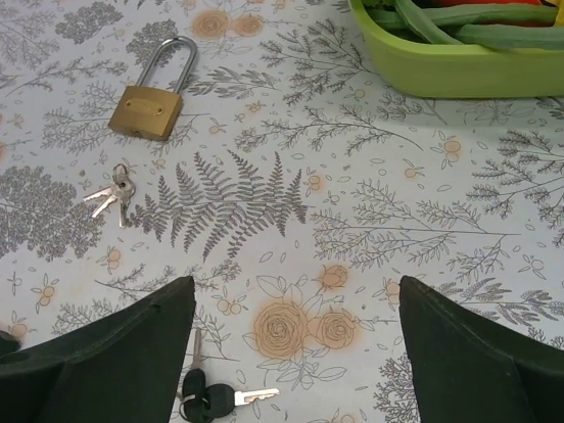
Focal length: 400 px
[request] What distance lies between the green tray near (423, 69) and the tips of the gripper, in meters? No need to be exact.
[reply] ~0.23 metres
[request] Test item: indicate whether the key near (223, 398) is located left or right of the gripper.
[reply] Left
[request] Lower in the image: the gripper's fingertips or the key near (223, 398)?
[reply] The key near (223, 398)
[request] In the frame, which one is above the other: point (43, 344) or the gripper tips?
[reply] The gripper tips
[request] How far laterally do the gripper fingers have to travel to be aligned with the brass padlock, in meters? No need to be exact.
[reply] Left by 0.14 metres
